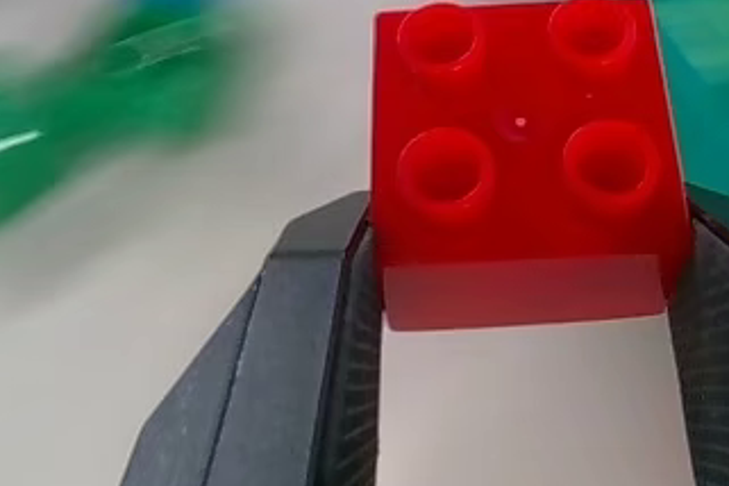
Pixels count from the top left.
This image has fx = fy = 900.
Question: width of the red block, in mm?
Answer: 31mm

